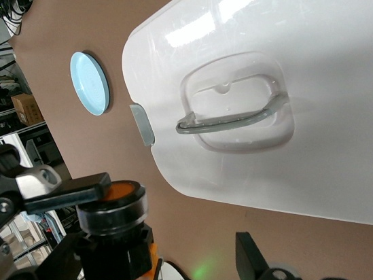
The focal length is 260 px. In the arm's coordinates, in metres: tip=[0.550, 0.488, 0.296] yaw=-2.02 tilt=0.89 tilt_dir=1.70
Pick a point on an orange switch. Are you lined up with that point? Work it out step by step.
Orange switch: at (117, 230)
Where the gripper would land, going straight down: (158, 237)
Gap right in the picture ≈ -0.011 m
Gap up in the picture ≈ 0.014 m
Picture right, in the arm's axes = (cos(yaw), sin(yaw)) = (cos(-2.02), sin(-2.02)) = (-0.434, -0.901)
Picture up, in the arm's axes = (-sin(yaw), cos(yaw)) = (0.901, -0.434)
Move = gap right × picture right + gap up × picture up = -0.011 × (-0.434, -0.901) + 0.014 × (0.901, -0.434) = (0.017, 0.004) m
Target = tip + move = (0.550, 0.488) + (0.017, 0.004) = (0.567, 0.492) m
Distance to move = √(0.017² + 0.004²) = 0.017 m
Lined up (within 0.02 m)? 0.017 < 0.02, so yes
